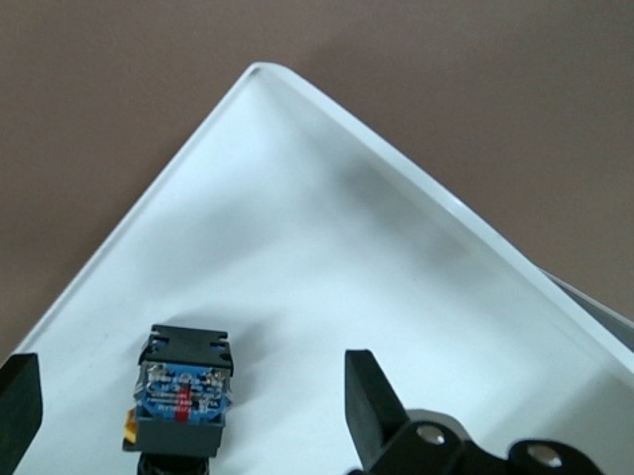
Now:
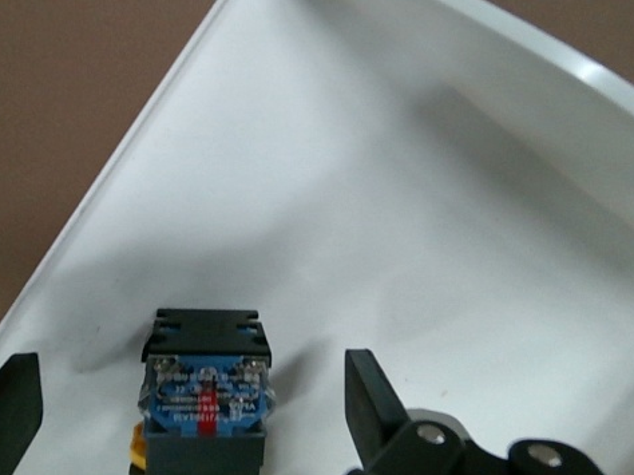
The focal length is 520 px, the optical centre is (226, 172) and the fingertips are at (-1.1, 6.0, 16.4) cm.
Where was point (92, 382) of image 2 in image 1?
[99, 374]
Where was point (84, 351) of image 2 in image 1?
[94, 351]
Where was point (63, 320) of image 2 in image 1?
[81, 327]
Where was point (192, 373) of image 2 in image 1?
[174, 376]
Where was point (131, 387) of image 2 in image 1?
[129, 381]
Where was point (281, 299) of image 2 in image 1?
[244, 323]
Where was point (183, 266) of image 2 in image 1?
[174, 293]
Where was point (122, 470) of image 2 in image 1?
[117, 441]
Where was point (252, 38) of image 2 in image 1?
[239, 130]
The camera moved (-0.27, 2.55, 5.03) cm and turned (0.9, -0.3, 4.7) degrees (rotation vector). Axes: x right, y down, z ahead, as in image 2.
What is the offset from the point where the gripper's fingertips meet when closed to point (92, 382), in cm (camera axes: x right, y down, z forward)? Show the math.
Same point in image 1: (99, 374)
Lens distortion: small
Corrected for the turn = (99, 374) rotated by (-0.9, 0.3, -4.7) degrees = (118, 393)
Shift in x = 118 − 92 = 26 px
Pixels from centre = 118 − 226 = -108 px
Depth = (focal length × move right − pixels from centre × move ahead) / shift = (520 × (-0.27) − (-108) × 5.03) / 26 = (-140.4 − (-543.24)) / 26 = 402.84 / 26 = 15.5 cm
Right of the camera = (x − centre x) × depth / focal length = (92 − 226) × 15.5 / 520 = -4.0 cm
Down from the camera = (y − centre y) × depth / focal length = (382 − 172) × 15.5 / 520 = 6.3 cm
From the fingertips = (right, down, depth) − fingertips = (-4.0, 6.3, 15.5) − (-1.1, 6.0, 16.4) = (-2.9, 0.3, -0.9) cm
Would the fingertips close on that exact spot? maybe
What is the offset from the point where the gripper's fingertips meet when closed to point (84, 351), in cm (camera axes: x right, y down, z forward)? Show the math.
Same point in image 1: (94, 351)
Lens distortion: small
Corrected for the turn = (94, 351) rotated by (-0.9, 0.3, -4.7) degrees = (112, 370)
Shift in x = 112 − 84 = 28 px
Pixels from centre = 112 − 226 = -114 px
Depth = (focal length × move right − pixels from centre × move ahead) / shift = (520 × (-0.27) − (-114) × 5.03) / 28 = (-140.4 − (-573.42)) / 28 = 433.02 / 28 = 15.5 cm
Right of the camera = (x − centre x) × depth / focal length = (84 − 226) × 15.5 / 520 = -4.2 cm
Down from the camera = (y − centre y) × depth / focal length = (351 − 172) × 15.5 / 520 = 5.3 cm
From the fingertips = (right, down, depth) − fingertips = (-4.2, 5.3, 15.5) − (-1.1, 6.0, 16.4) = (-3.1, -0.7, -0.9) cm
Would the fingertips close on that exact spot? maybe
